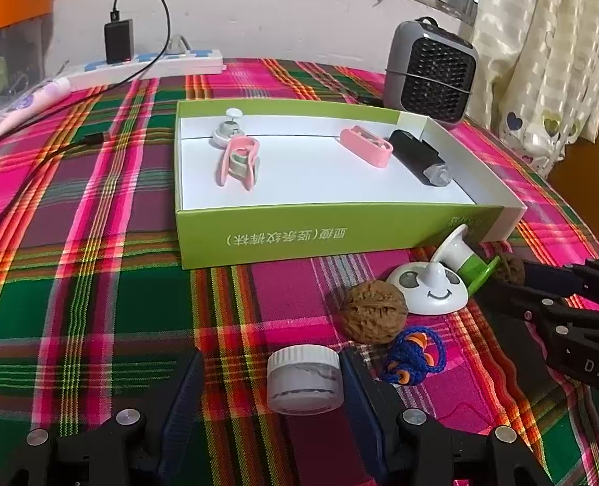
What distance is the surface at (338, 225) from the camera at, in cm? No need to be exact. about 16cm
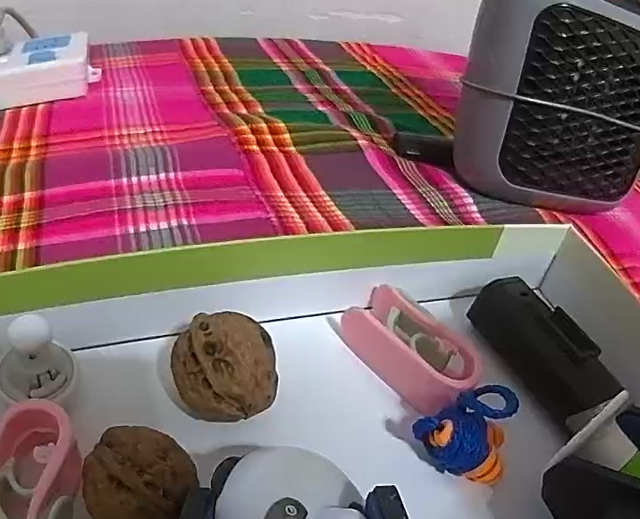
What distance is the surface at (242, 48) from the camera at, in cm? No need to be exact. about 43cm
